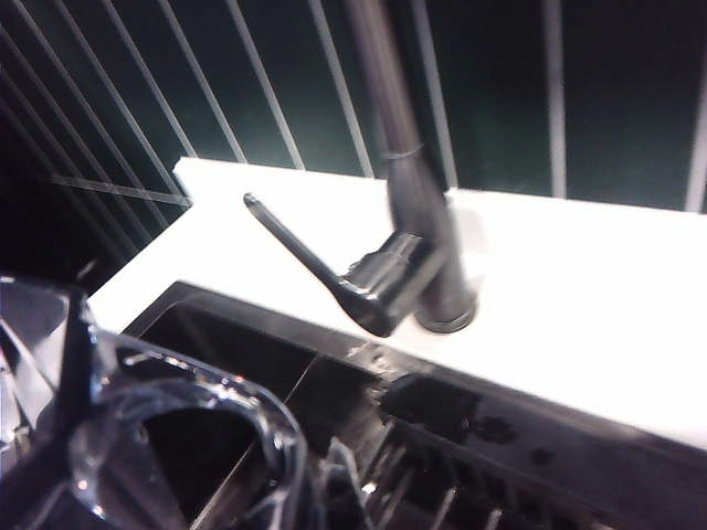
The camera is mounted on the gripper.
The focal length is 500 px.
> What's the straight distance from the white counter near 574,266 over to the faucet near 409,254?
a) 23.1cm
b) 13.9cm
b
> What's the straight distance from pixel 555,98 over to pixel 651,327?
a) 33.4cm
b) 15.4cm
b
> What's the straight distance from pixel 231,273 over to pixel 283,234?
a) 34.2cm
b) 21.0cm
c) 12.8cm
b
